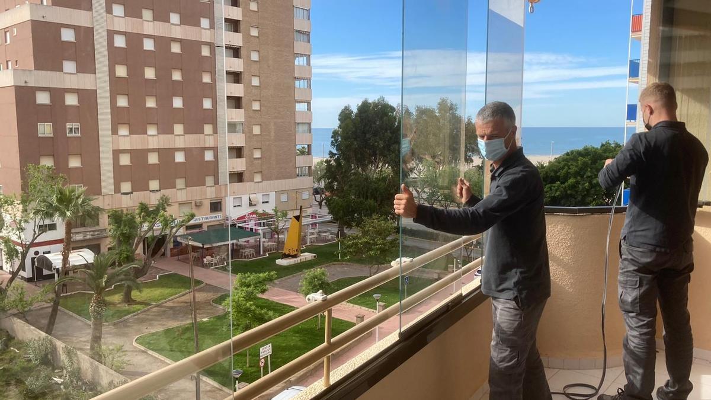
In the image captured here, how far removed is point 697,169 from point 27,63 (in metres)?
1.86

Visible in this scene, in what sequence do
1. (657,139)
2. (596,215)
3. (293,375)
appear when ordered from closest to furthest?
(293,375) < (657,139) < (596,215)

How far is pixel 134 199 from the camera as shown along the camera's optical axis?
0.99m

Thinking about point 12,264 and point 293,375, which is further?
point 293,375

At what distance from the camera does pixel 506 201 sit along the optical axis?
1291 millimetres

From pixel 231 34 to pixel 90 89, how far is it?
28380mm

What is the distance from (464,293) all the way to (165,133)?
132cm

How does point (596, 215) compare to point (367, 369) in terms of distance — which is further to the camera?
point (596, 215)

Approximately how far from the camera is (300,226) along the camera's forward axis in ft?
81.7

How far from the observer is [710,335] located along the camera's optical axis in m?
2.40

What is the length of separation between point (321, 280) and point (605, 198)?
17.0 meters

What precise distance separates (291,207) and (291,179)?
1705mm

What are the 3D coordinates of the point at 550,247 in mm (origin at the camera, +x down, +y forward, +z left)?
(213, 2279, -878)

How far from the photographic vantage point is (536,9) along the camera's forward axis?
271 centimetres

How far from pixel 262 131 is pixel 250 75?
11.2 ft

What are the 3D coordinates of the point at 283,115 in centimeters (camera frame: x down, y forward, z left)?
(-521, 3139, 446)

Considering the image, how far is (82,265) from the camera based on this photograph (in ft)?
2.91

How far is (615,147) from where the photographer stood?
14.0 meters

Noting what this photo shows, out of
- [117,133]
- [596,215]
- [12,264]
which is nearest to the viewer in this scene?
[12,264]

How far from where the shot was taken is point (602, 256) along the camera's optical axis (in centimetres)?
226

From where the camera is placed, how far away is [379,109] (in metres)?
30.7

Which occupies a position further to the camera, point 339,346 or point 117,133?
point 339,346

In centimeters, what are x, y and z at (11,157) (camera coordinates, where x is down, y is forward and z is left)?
(-6, 77, 52)
